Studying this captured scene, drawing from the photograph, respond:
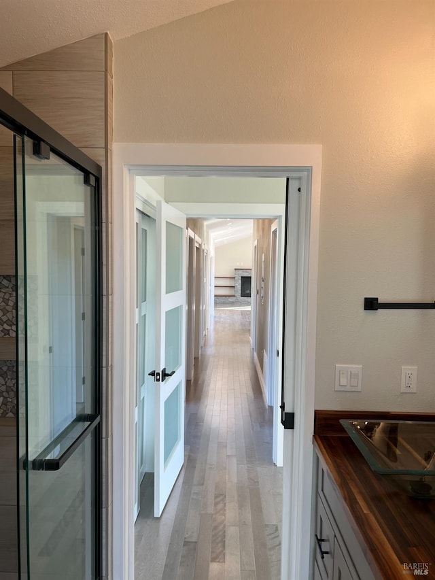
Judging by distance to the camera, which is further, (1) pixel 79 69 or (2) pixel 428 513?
(1) pixel 79 69

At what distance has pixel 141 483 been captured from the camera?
2.99 metres

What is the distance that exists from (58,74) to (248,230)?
12.7m

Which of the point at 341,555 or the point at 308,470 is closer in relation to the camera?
the point at 341,555

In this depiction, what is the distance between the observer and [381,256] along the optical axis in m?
1.68

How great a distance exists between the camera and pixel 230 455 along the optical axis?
353 centimetres

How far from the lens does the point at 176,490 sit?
2.97 meters

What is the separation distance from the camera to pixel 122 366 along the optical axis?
1696mm

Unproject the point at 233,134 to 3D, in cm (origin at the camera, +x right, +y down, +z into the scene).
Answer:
(7, -65, 164)

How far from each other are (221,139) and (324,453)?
4.39 feet

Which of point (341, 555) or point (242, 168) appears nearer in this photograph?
point (341, 555)

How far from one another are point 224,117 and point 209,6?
424mm

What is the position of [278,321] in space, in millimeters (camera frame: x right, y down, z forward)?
(558, 287, 3619)

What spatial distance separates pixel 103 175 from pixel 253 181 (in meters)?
2.01

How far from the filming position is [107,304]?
1.65 metres

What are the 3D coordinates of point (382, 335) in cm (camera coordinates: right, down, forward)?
(71, 20, 171)

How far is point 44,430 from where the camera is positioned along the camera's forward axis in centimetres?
131

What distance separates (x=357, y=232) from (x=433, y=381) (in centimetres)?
72

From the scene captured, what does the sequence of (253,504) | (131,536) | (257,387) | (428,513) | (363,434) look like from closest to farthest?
1. (428,513)
2. (363,434)
3. (131,536)
4. (253,504)
5. (257,387)

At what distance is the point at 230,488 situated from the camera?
2990 mm

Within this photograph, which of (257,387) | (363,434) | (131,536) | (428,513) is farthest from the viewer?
(257,387)

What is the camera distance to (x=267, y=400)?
4871 mm

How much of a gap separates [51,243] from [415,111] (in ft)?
5.03
